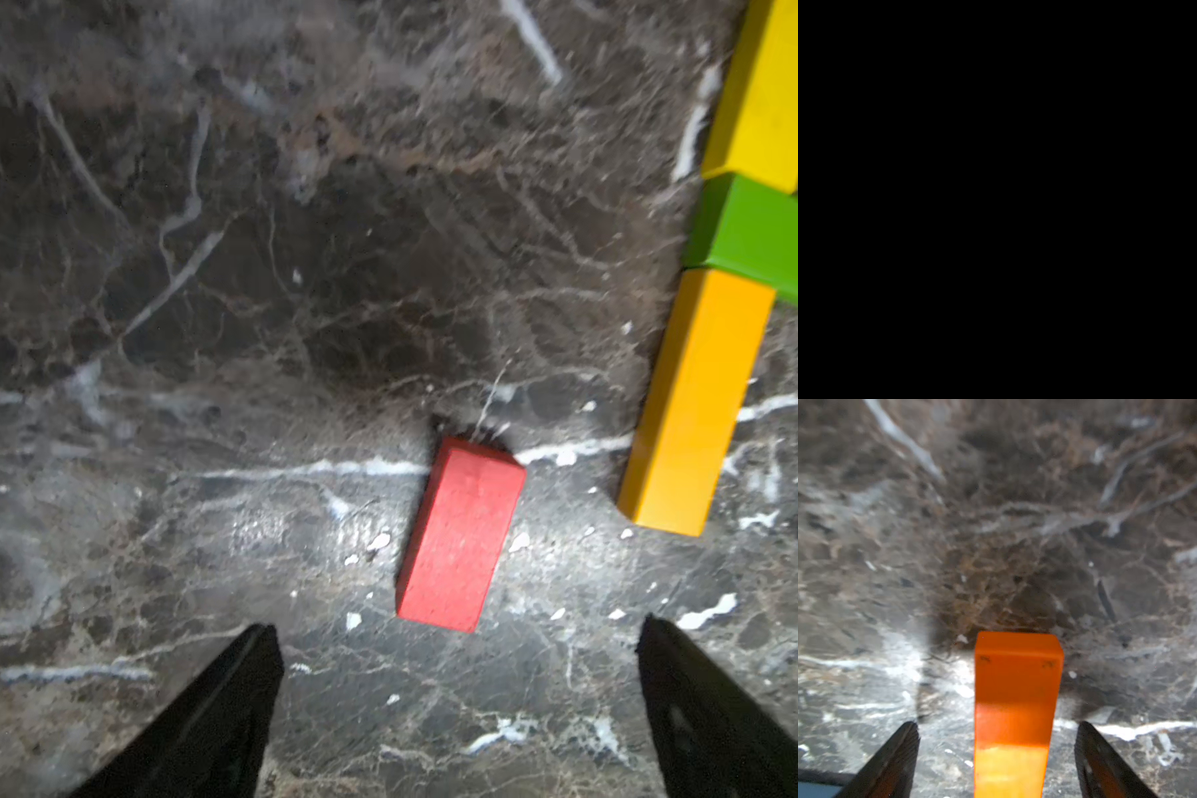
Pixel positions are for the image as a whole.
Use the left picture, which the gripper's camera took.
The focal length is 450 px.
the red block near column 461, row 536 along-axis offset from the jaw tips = 5 centimeters
